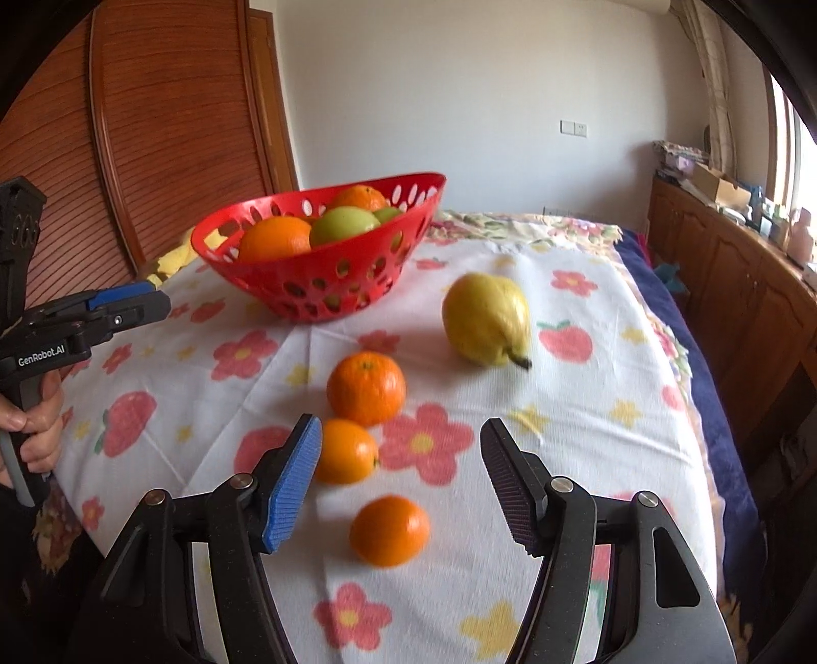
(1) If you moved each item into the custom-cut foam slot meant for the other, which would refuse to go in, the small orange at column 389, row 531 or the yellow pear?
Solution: the yellow pear
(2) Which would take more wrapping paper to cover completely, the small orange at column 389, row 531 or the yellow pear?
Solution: the yellow pear
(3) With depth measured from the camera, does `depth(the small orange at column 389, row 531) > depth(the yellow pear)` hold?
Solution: no
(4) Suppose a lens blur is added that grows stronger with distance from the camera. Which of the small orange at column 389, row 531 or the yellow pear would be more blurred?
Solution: the yellow pear
